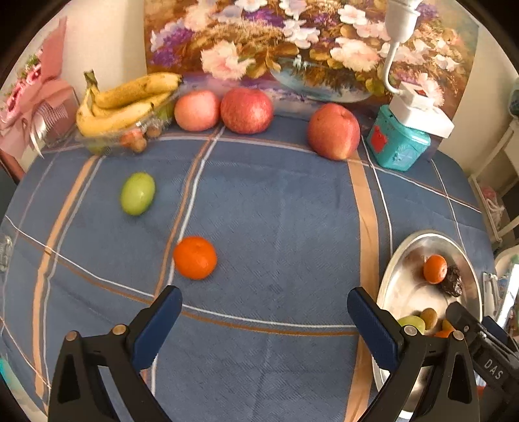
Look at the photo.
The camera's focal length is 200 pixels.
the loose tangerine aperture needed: 40 millimeters
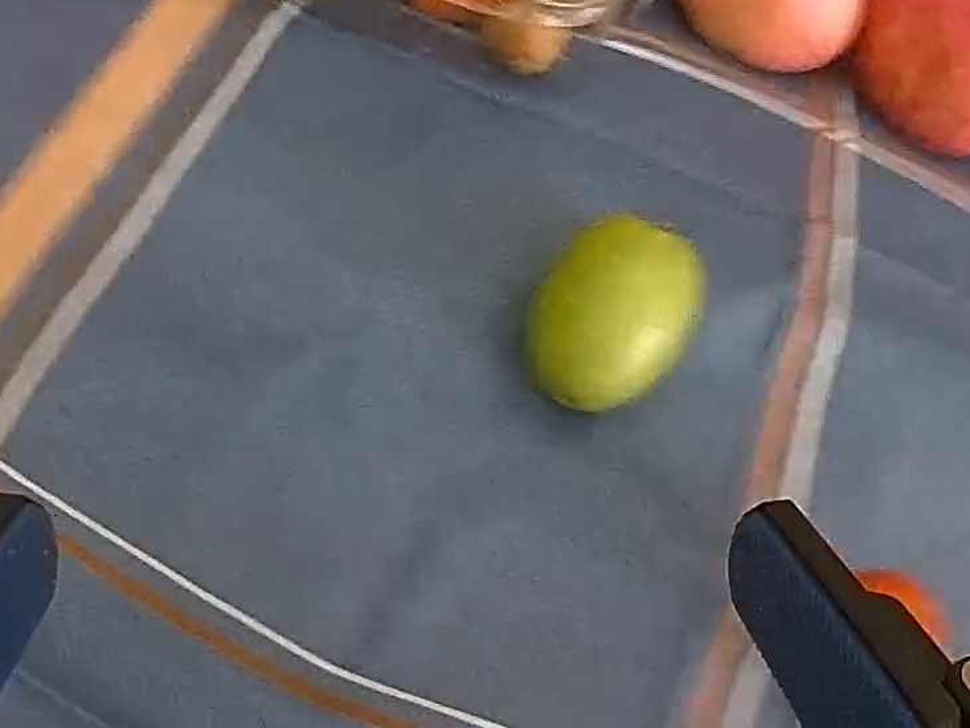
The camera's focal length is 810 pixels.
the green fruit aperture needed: 39 millimeters
